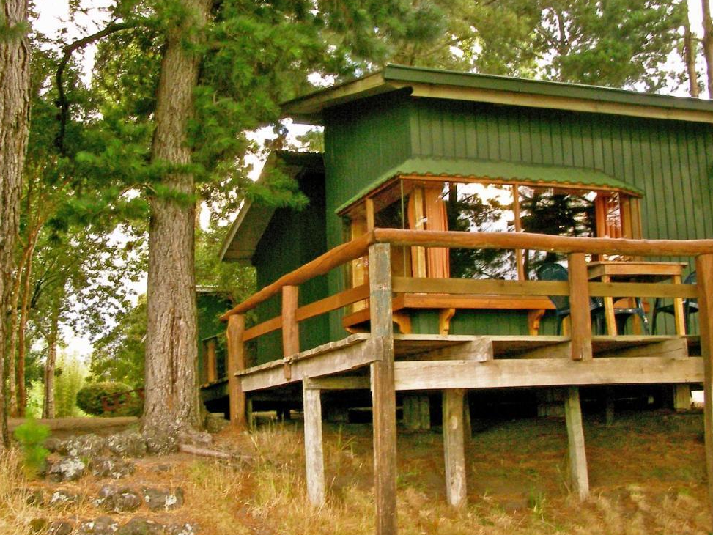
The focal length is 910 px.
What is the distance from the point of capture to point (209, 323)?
21.1 metres

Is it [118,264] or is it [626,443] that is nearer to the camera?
[626,443]

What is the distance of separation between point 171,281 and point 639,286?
5590 mm

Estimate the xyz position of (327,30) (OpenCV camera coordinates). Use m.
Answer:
(-0.42, -3.52, 13.43)

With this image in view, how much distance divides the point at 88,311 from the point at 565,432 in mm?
16025

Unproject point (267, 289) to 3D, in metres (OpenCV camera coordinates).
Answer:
(-0.96, 0.24, 9.81)

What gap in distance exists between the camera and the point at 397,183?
10.3m

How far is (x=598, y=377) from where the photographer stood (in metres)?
7.52

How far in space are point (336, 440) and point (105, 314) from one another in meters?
14.9

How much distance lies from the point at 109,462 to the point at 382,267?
3431 mm

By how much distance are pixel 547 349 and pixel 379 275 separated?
75.0 inches

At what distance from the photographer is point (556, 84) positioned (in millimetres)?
10742

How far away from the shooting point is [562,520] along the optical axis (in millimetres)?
8447

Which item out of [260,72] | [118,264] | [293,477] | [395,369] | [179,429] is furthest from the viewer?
[118,264]

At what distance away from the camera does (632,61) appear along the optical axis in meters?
25.4

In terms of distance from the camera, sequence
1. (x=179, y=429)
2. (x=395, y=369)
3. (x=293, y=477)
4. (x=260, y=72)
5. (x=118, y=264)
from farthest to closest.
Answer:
(x=118, y=264)
(x=260, y=72)
(x=179, y=429)
(x=293, y=477)
(x=395, y=369)

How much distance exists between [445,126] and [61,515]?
239 inches

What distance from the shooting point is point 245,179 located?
37.9ft

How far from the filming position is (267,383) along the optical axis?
9675 millimetres

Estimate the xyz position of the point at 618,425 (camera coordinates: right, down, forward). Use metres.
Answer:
(3.07, 1.85, 10.71)

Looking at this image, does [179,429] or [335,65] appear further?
[335,65]

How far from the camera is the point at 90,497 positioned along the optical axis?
300 inches

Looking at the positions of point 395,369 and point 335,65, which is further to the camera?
point 335,65
